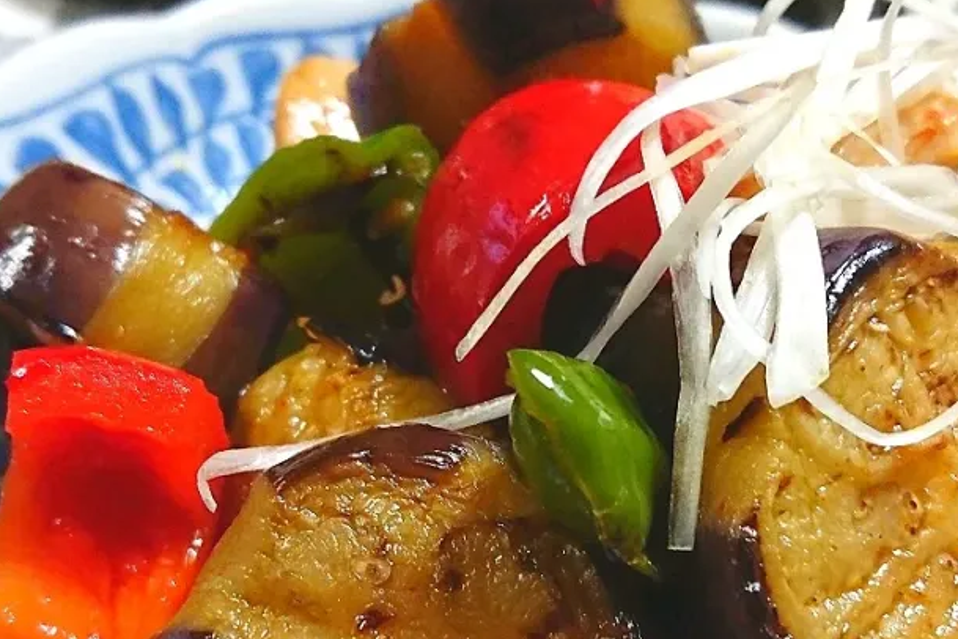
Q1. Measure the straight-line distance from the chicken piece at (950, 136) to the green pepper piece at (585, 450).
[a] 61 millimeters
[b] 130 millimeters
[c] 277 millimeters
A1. [a] 61 millimeters

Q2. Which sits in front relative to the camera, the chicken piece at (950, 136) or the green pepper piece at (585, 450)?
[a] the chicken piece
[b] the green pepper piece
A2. [b] the green pepper piece

